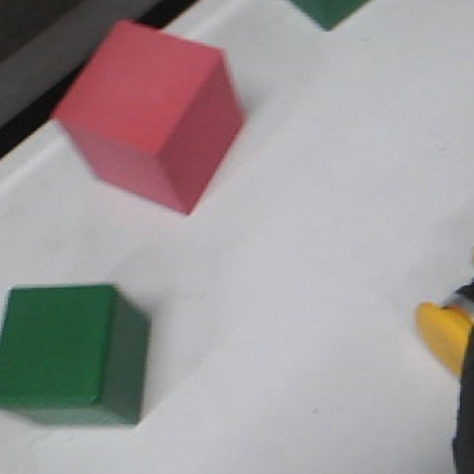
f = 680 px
To push the small pink block seen at (150, 113) toward the green cube seen at (70, 364), which side of the small pink block seen at (150, 113) does my hand go on, right or left, from the camera's view?
A. left
B. right
B
Which border of the image, left or right, is farther from the small pink block seen at (150, 113)?
A. left
B. right
B
